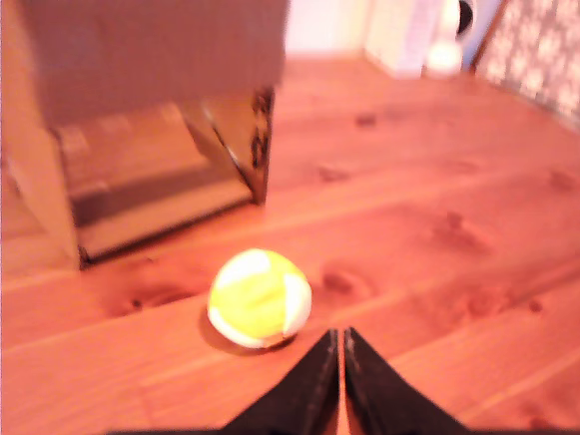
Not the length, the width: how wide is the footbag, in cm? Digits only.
5.9
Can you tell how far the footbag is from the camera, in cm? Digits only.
25.4
